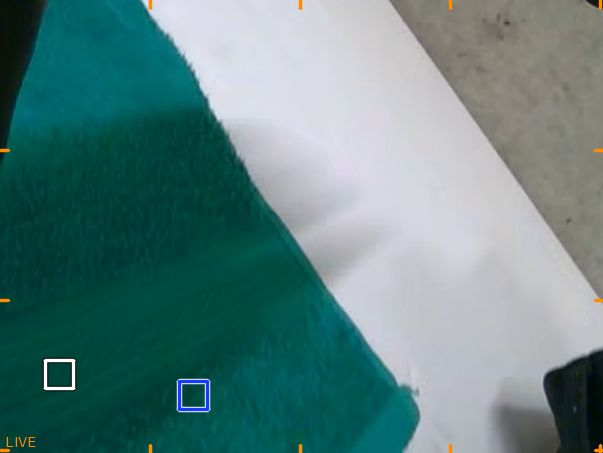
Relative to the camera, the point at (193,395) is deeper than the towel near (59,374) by 2.8cm.
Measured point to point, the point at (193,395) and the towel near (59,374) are 4.4cm apart.
